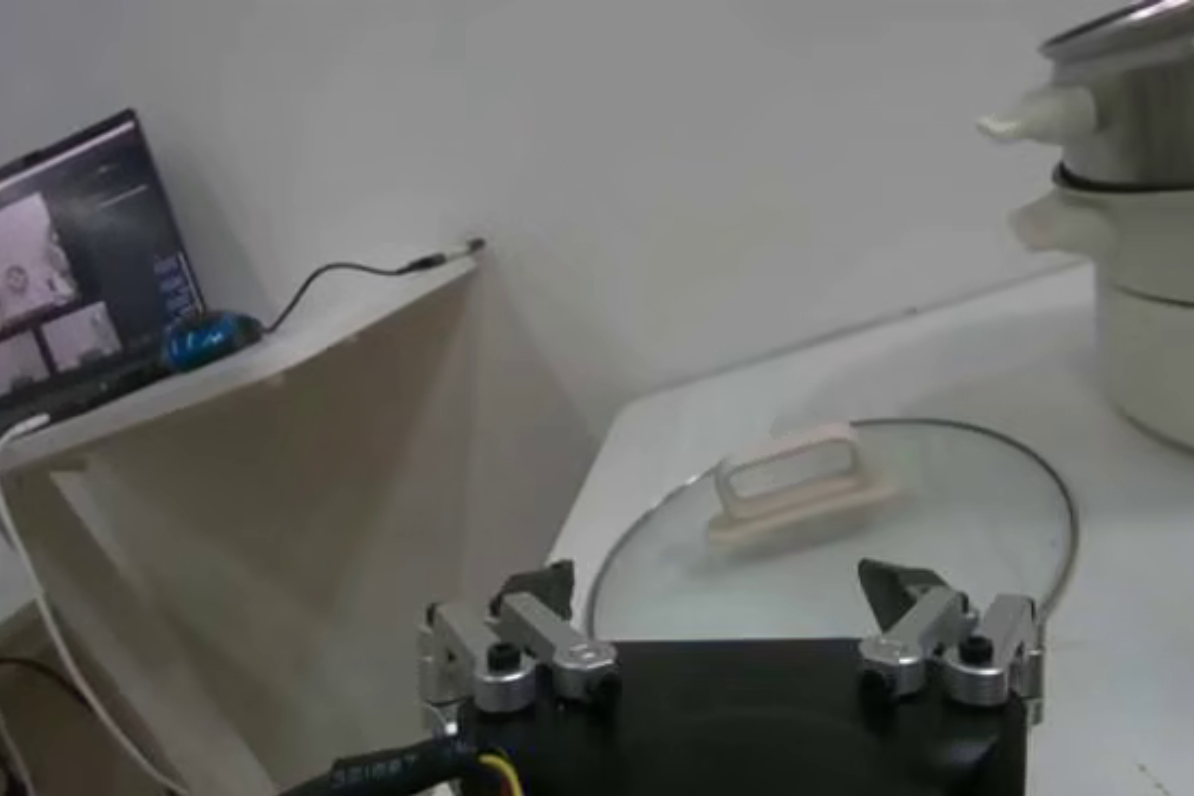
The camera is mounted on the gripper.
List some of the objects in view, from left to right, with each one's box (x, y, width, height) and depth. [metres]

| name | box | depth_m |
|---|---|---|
| white shelf | [4, 258, 471, 213] | 0.501 |
| blue black device | [163, 312, 101, 59] | 0.548 |
| glass pot lid | [583, 419, 494, 221] | 0.440 |

